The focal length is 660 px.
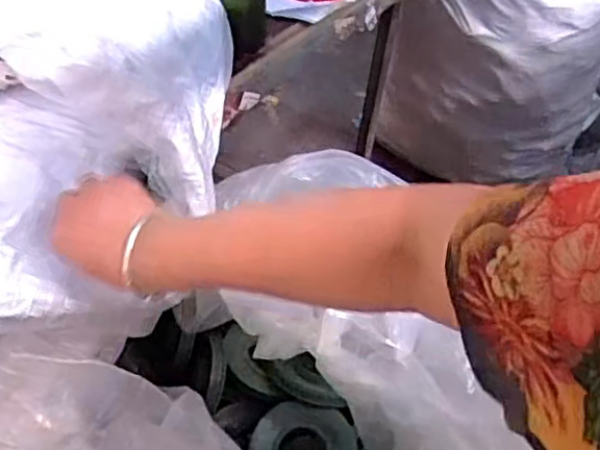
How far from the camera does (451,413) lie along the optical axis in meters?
0.643

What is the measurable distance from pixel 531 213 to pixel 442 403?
37.0 centimetres

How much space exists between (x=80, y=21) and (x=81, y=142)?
0.301m

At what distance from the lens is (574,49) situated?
1257 millimetres

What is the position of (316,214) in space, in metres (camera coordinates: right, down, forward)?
(0.011, -0.009, 0.444)

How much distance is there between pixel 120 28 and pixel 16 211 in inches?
15.68

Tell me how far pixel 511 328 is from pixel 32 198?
0.454 meters

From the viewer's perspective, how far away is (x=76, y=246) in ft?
1.727

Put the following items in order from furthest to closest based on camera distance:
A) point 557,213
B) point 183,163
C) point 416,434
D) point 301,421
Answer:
point 301,421, point 416,434, point 183,163, point 557,213

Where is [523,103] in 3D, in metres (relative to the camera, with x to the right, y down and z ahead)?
(0.464, -0.257, 1.360)

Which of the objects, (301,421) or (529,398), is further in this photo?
(301,421)

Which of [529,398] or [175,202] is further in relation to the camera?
[175,202]

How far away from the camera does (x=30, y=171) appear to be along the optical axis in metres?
0.635

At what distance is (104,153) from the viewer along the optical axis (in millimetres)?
664

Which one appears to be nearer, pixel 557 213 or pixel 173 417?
pixel 557 213

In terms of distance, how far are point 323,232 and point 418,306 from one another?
0.077 m

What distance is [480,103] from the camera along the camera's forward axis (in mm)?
1394

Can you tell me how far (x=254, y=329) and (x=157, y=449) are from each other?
0.452 ft

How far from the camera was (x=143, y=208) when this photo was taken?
1.730ft

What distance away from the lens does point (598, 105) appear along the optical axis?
1.900 m

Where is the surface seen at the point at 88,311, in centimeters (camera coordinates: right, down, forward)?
(-19.4, 7.7, 60.9)

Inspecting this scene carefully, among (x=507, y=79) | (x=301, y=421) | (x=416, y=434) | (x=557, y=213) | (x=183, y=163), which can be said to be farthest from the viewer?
(x=507, y=79)

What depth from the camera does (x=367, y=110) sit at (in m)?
1.571
